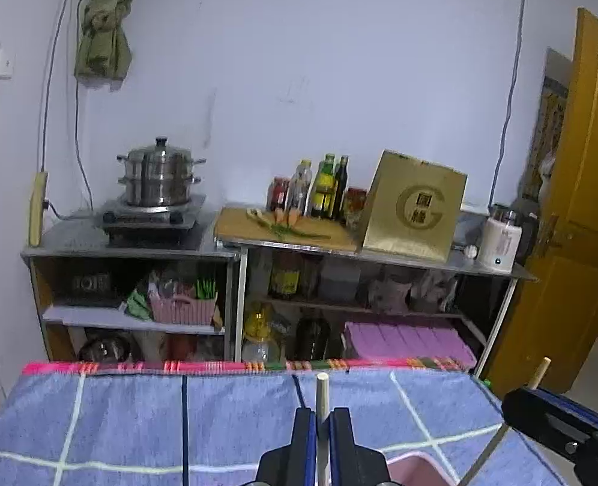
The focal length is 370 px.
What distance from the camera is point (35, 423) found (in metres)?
0.35

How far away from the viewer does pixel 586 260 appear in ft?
4.41

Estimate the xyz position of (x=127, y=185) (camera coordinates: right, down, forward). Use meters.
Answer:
(-0.570, -0.216, 1.141)

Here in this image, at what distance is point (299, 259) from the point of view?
4.842 feet

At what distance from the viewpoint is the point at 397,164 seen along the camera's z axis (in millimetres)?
1087

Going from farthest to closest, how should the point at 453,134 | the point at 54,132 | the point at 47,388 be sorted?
the point at 453,134 > the point at 54,132 > the point at 47,388

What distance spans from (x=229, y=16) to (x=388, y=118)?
78.2 centimetres

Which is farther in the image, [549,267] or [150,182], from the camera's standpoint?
[549,267]

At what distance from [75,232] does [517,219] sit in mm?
1552

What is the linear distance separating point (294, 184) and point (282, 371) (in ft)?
3.45

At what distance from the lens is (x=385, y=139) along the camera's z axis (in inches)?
58.67

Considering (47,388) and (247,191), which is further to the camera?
(247,191)

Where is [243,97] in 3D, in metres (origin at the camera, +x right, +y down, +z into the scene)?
(-0.224, -0.590, 1.391)

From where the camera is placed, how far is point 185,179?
3.943 feet

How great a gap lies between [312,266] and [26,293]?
3.590ft

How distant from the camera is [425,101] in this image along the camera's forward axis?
4.761ft

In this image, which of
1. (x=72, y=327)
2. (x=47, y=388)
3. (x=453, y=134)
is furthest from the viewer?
(x=453, y=134)

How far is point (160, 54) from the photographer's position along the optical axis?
4.226ft

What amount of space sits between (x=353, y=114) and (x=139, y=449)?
1.40 metres

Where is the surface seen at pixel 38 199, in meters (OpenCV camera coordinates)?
(-0.826, -0.189, 0.962)

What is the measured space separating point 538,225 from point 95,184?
177.9 centimetres

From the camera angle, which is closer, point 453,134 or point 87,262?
point 87,262

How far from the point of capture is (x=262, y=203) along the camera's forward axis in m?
1.52
